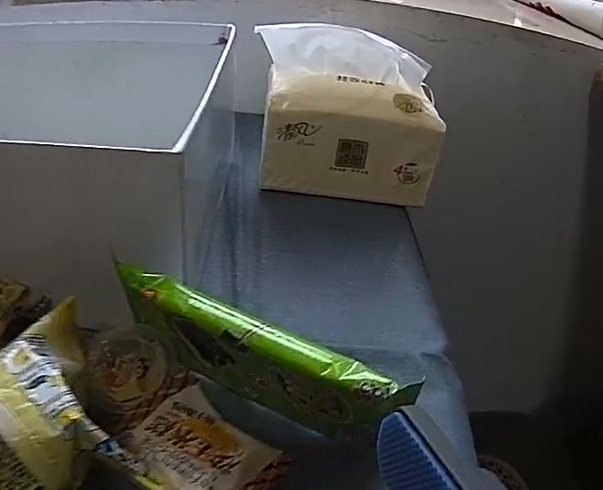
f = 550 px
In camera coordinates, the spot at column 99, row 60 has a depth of 15.8 inches.
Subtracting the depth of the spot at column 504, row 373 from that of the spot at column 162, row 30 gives -16.9 inches.
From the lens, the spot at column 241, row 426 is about 10.3 inches away.
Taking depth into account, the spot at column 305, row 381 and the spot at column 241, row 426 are 2.4 inches apart.
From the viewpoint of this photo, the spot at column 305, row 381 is 8.6 inches away.
